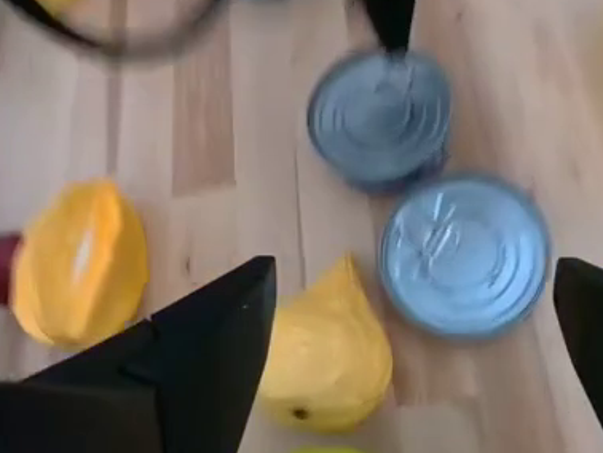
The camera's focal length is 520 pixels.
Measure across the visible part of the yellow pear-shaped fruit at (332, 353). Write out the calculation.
Actual size ≈ 8.8 cm
Opposite edges: (315, 430), (353, 259)
Size in pixels = √((353 - 315)² + (430 - 259)²) = 175 px
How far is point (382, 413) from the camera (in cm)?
27.5
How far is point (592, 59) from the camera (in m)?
0.317
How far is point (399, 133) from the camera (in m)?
0.294
